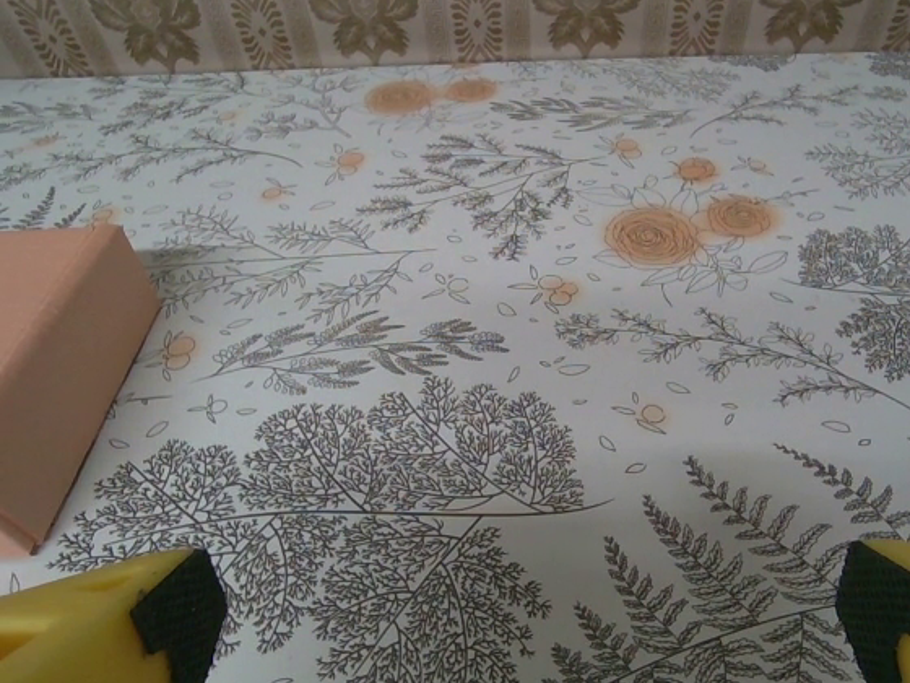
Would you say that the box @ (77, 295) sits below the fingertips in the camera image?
no
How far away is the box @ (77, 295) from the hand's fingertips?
about 19.0 cm
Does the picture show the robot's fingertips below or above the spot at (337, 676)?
above
